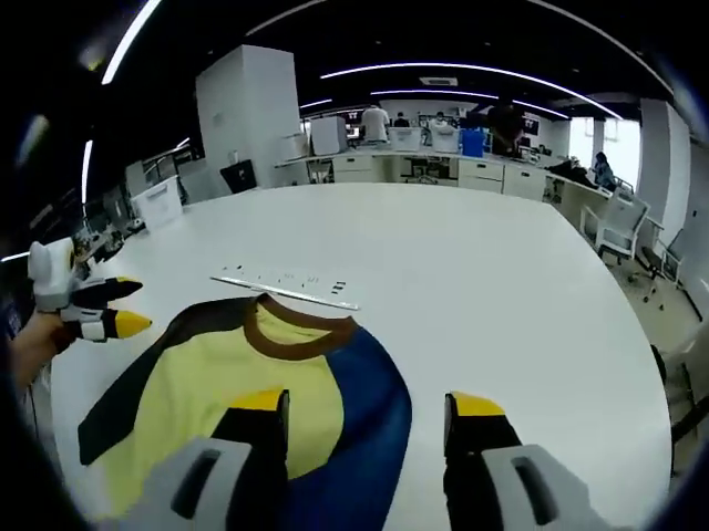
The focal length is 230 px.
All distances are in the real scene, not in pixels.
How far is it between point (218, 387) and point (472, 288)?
0.318m

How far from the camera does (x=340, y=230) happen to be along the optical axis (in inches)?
17.92

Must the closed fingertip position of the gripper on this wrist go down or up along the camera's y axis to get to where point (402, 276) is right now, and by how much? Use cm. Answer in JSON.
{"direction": "up", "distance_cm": 6.7}

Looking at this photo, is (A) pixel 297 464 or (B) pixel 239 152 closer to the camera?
(A) pixel 297 464

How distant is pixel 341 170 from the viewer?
78.88 inches

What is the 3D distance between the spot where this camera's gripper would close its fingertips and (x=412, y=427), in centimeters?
6.8

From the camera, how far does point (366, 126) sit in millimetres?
3548

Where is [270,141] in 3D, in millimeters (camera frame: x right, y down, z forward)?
(-1088, -1699, 2223)

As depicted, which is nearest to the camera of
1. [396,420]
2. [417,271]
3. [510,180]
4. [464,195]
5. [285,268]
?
[396,420]

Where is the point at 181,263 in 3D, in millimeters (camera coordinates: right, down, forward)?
(-436, -50, 435)

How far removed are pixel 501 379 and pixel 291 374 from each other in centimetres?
19.3

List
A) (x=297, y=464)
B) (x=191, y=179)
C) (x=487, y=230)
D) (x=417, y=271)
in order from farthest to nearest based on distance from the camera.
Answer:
(x=191, y=179) > (x=487, y=230) > (x=417, y=271) > (x=297, y=464)

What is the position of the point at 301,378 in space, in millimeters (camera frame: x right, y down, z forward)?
(-55, 85, 194)

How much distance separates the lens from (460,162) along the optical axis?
1607mm

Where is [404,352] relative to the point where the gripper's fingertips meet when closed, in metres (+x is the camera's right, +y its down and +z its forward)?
(0.029, 0.010, 0.089)

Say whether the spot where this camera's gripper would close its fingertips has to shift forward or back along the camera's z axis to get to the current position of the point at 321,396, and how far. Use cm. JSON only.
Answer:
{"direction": "forward", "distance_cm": 5.1}

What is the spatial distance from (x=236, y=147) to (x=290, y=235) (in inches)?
101.85

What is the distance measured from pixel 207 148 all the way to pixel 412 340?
134.80 inches

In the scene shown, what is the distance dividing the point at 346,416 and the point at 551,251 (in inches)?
17.67

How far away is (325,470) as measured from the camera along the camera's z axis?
123 millimetres

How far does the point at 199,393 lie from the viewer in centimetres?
17.6

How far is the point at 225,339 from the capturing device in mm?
236

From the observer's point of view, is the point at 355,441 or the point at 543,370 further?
the point at 543,370

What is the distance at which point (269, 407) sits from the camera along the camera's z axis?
0.083 m

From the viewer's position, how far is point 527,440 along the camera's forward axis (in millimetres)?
122

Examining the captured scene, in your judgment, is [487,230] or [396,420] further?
[487,230]

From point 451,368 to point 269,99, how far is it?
315.9 centimetres
